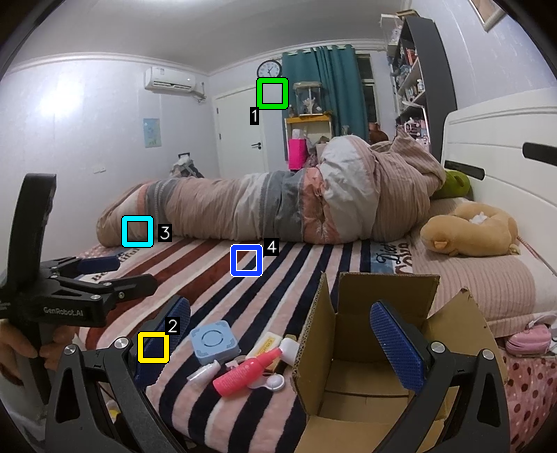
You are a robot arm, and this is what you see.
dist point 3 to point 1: 294.9 cm.
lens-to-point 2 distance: 7.3 cm.
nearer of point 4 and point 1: Point 4.
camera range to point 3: 83.1 cm.
